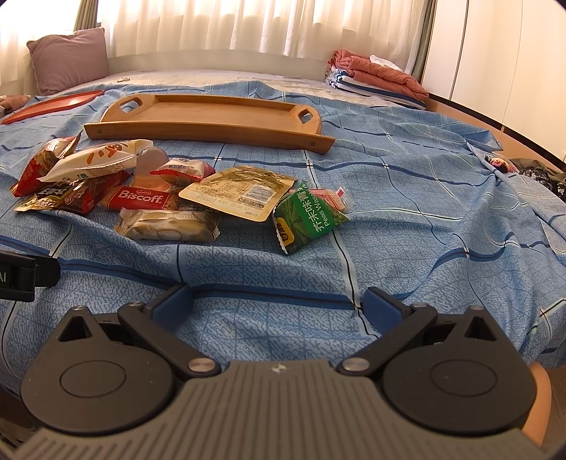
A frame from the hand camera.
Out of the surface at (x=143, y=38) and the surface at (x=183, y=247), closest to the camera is the surface at (x=183, y=247).
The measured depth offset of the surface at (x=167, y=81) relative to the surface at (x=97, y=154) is 0.752 meters.
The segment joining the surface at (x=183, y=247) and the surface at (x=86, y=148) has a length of 0.280 meters.
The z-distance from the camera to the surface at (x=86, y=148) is 0.285 meters.
